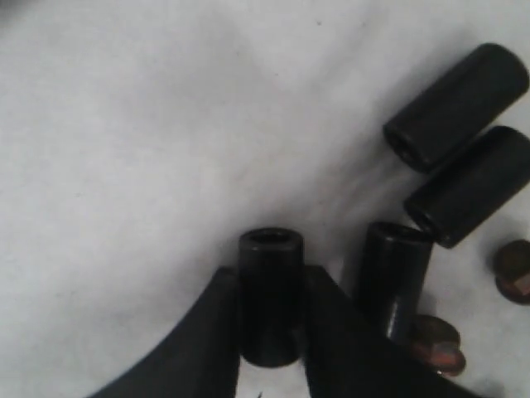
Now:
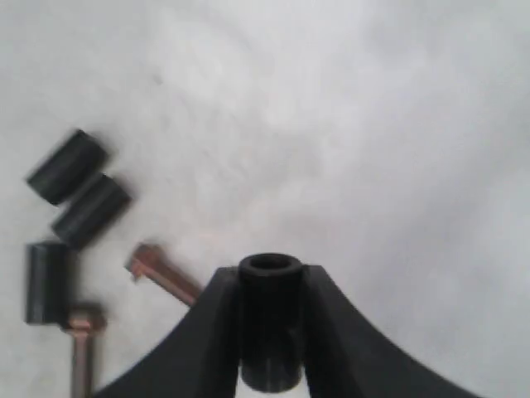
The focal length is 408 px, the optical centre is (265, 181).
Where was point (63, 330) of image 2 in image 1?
hidden
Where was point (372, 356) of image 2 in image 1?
on the gripper
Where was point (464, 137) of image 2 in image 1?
out of view
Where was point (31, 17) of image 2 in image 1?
out of view
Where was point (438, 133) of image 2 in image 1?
out of view
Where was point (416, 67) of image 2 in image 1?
out of view
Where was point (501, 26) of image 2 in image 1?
out of view
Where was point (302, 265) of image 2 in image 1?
on the gripper
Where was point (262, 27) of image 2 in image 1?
out of view
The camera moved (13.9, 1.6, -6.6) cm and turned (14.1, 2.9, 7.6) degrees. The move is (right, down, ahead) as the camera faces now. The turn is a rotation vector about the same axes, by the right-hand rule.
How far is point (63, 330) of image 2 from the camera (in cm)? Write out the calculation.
In image 1: hidden, so can't triangulate
Depth by eye ~ 19.3 cm
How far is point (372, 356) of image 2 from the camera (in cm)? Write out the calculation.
In image 1: it moves with the camera, so can't triangulate
Depth by eye ~ 7.2 cm
